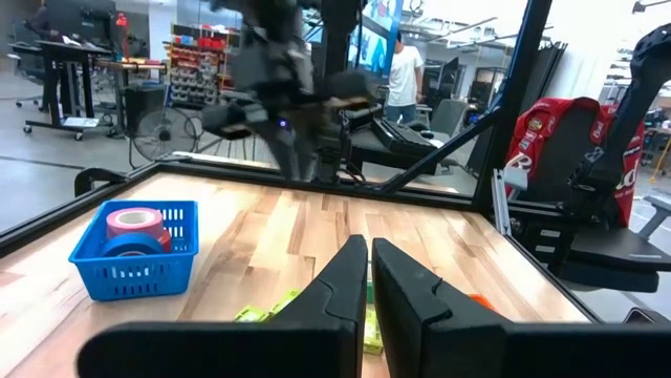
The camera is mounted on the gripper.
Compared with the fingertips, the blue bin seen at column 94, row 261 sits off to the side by 255 mm to the left.
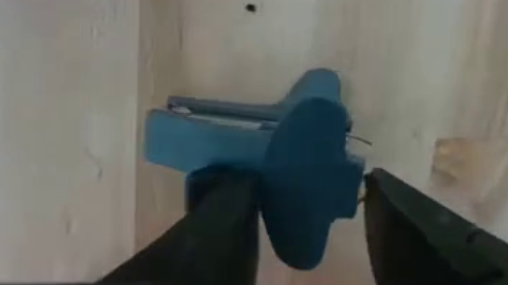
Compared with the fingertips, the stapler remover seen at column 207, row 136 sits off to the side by 24 mm to the left.
